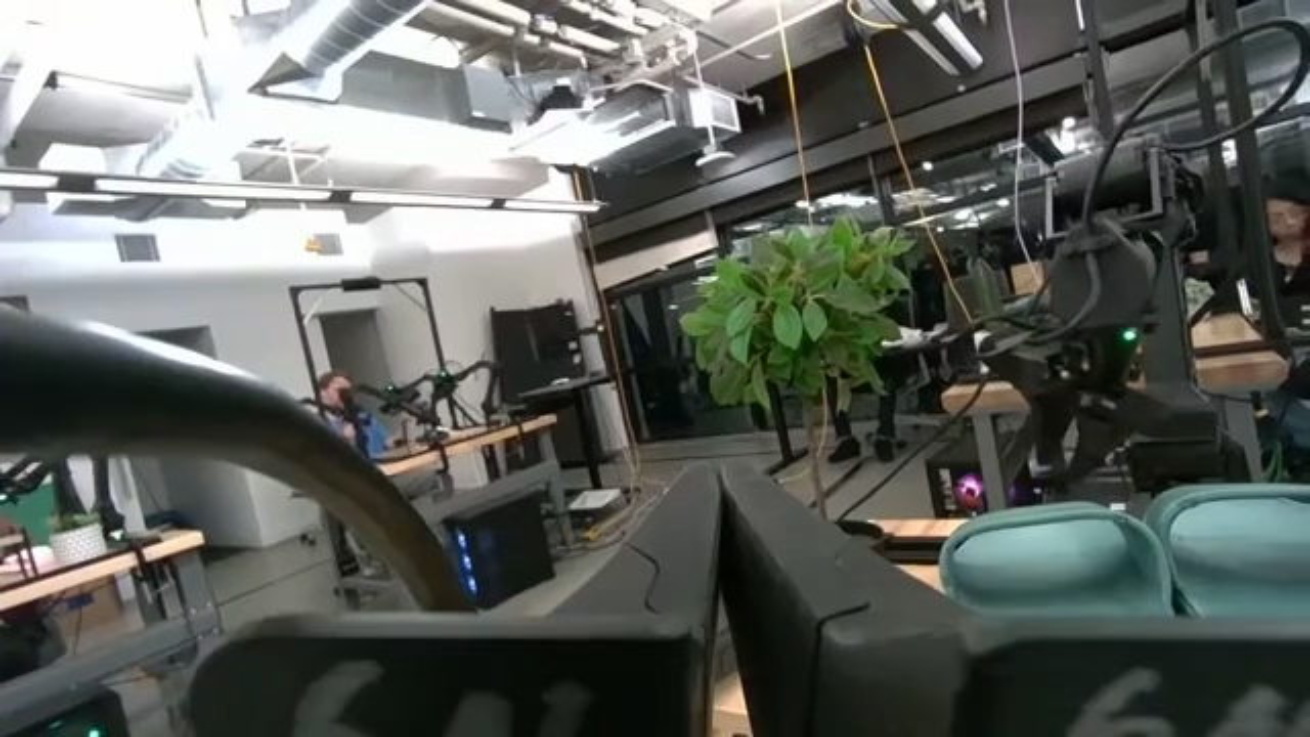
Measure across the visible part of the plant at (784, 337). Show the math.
Physical span ≈ 19.5 cm
Opposite edges: (705, 300), (881, 382)
Apparent span = √((881 − 705)² + (382 − 300)²) = 194 px
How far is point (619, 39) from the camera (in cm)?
440.7
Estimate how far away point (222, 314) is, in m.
4.621
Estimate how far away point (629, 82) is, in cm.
468.8
